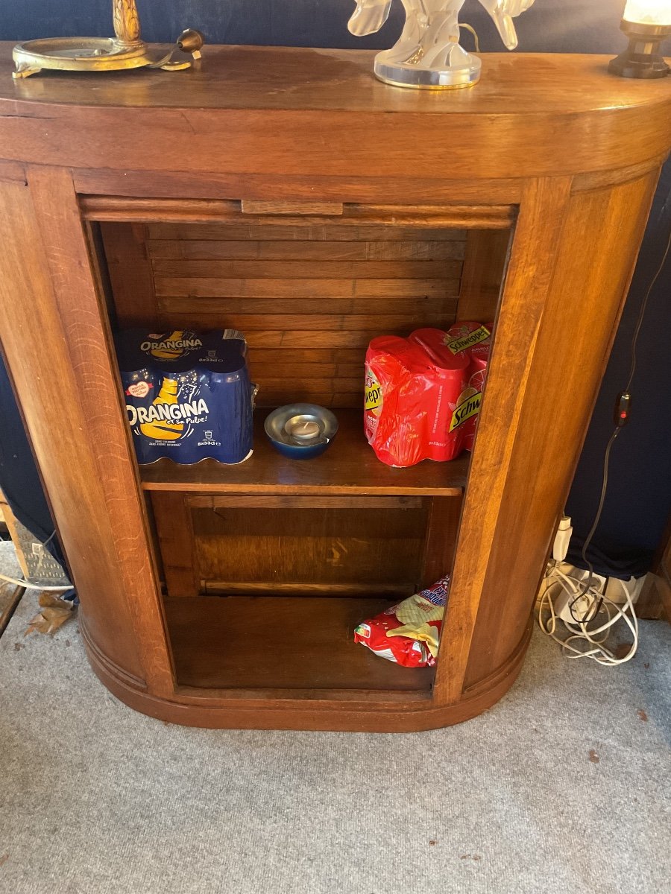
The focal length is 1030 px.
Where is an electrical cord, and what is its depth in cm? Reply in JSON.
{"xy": [594, 527], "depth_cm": 182.0}
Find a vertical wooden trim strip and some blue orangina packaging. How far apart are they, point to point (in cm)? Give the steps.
Vertical wooden trim strip: pixel (502, 416), depth: about 136.2 cm
Blue orangina packaging: pixel (188, 395), depth: about 143.2 cm
Difference across the image: about 42.6 cm
Depth difference = 143.2 - 136.2 = 7.0 cm
Total distance = sqrt(difference across the image^2 + depth difference^2) = sqrt(42.6^2 + 7.0^2) = 43.2 cm
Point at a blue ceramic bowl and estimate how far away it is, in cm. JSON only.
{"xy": [300, 430], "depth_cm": 154.0}
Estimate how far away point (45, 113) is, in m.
1.160
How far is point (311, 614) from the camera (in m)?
1.836
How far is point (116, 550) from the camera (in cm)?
150.4
